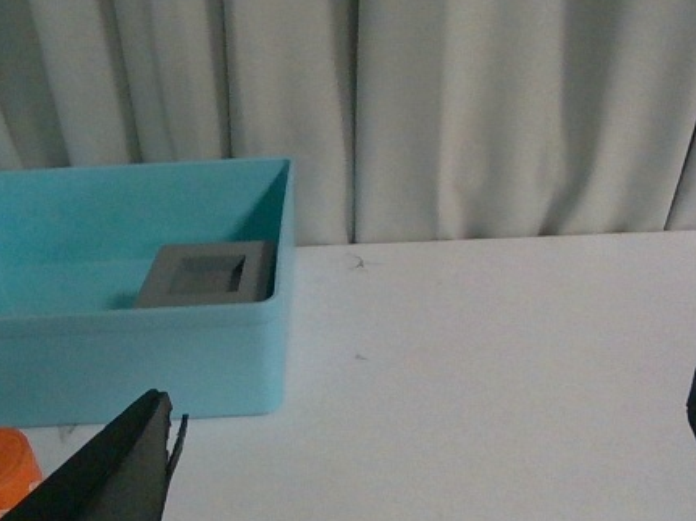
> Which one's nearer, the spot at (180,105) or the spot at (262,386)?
The spot at (262,386).
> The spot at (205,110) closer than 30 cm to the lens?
Nope.
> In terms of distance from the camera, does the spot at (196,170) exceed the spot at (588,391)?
Yep.
